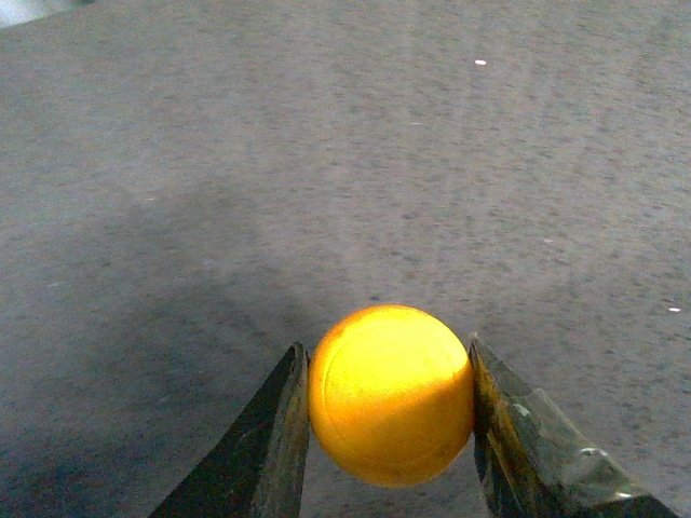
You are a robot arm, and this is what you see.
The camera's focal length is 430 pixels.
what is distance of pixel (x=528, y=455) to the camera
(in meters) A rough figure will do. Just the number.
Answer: 0.07
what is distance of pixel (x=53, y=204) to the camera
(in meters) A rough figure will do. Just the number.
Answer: 0.30
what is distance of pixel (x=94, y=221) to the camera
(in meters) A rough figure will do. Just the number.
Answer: 0.29
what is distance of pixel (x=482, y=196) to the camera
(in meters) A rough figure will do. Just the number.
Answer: 0.27
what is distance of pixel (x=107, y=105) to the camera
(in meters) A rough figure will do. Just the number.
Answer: 0.34
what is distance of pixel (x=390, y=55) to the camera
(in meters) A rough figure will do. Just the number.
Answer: 0.34
